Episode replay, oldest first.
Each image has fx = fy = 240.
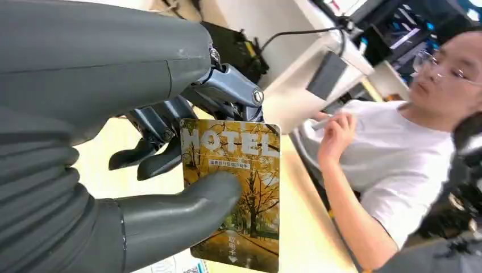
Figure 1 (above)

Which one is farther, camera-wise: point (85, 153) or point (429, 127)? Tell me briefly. Probably point (429, 127).
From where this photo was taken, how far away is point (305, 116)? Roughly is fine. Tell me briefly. Approximately 0.55 m.
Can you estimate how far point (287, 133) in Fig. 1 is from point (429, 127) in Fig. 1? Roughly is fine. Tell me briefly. Best guess: 0.33 m.
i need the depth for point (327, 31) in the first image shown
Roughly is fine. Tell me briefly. Looks like 0.35 m.
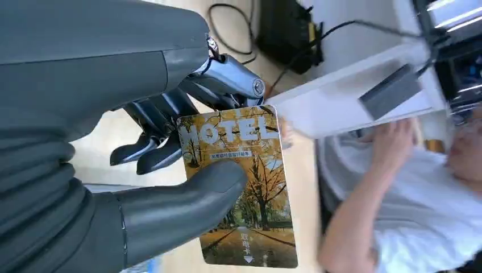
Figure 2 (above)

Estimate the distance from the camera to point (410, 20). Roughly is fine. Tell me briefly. Maybe 0.29 m.
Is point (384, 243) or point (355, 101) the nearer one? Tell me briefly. The nearer one is point (355, 101).
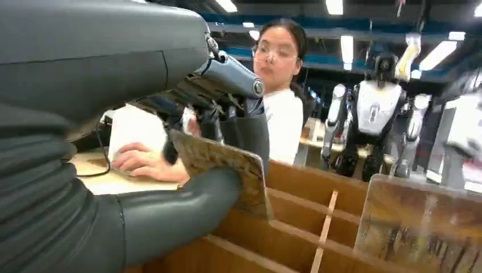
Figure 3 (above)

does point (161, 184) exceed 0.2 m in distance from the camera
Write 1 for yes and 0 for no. 1
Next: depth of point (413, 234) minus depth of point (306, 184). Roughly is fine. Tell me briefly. -0.06 m, approximately.
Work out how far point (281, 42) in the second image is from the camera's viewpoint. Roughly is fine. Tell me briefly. About 0.46 m from the camera.
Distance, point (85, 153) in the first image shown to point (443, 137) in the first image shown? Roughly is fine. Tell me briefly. Roughly 0.68 m.
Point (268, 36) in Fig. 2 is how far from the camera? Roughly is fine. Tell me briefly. It's 0.46 m away.
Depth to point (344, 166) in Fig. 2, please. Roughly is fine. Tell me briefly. Roughly 0.65 m from the viewpoint.
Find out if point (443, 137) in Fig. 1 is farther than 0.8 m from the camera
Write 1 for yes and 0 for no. 0
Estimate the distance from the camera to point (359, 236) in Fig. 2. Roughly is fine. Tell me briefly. Somewhere near 0.44 m.
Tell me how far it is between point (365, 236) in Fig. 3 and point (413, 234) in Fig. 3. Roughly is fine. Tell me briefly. Somewhere around 0.02 m.
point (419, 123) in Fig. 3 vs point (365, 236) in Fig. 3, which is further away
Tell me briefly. Point (419, 123) in Fig. 3 is the more distant one.
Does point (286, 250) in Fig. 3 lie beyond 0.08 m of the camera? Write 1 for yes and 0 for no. 1
